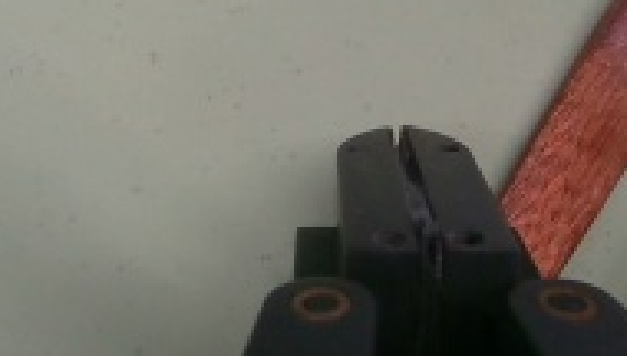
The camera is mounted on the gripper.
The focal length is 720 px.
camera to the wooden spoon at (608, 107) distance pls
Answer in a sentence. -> The image puts the wooden spoon at (608, 107) at a depth of 4.4 in.
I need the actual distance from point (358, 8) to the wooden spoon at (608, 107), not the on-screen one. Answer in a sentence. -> Going straight from point (358, 8) to the wooden spoon at (608, 107) covers 1.7 in.
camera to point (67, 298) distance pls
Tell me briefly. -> Point (67, 298) has a depth from the camera of 4.4 in.
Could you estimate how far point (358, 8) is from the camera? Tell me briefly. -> Point (358, 8) lies at roughly 4.7 in from the camera.
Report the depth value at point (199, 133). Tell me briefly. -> Point (199, 133) has a depth from the camera of 4.6 in.
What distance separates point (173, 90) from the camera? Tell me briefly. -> The z-distance from the camera to point (173, 90) is 4.7 in.
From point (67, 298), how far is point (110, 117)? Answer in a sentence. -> Point (110, 117) lies at a distance from point (67, 298) of about 1.2 in.
